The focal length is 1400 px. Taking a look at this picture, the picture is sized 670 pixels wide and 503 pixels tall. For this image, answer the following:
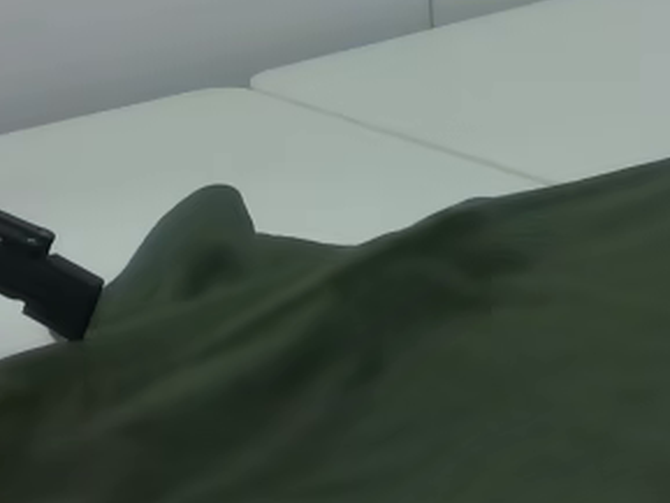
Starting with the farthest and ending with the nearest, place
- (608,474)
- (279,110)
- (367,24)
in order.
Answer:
(367,24)
(279,110)
(608,474)

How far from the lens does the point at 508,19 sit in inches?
39.31

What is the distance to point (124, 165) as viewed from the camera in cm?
74.6

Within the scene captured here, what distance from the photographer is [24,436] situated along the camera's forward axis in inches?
18.10

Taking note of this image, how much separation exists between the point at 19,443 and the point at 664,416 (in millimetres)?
206

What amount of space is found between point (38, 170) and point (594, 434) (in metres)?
0.406

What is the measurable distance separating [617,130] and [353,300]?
257 mm

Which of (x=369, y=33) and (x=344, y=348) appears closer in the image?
(x=344, y=348)

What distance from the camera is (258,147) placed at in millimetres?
759

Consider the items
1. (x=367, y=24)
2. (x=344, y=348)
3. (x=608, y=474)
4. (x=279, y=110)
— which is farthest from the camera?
(x=367, y=24)

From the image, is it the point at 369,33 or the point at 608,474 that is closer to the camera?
the point at 608,474

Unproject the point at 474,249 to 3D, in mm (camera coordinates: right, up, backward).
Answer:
(57, 1, -573)

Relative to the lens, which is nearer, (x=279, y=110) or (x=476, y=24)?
(x=279, y=110)

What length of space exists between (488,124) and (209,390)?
33.9 centimetres

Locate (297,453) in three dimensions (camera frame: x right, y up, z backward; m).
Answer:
(-0.011, -0.063, -0.436)

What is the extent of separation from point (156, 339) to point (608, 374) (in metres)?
0.160

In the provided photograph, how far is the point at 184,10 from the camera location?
0.900 meters

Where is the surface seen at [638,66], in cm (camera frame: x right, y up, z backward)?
(18.4, 11.3, -84.8)

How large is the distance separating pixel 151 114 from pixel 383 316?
35.8 cm

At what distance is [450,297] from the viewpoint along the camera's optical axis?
532mm

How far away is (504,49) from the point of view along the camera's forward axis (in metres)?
0.912

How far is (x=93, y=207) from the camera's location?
0.686 metres

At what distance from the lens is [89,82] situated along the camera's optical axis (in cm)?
88.1
